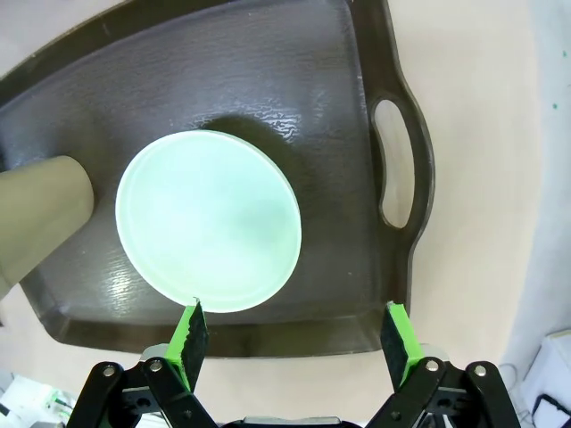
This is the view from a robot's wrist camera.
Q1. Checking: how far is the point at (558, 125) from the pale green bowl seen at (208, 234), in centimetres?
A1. 142.2

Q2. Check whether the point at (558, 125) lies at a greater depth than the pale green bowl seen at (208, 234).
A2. Yes

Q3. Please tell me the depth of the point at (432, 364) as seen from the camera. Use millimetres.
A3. 91

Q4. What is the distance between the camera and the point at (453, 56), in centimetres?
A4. 17.8

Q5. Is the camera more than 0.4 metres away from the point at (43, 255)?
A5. No

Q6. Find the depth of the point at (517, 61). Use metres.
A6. 0.171

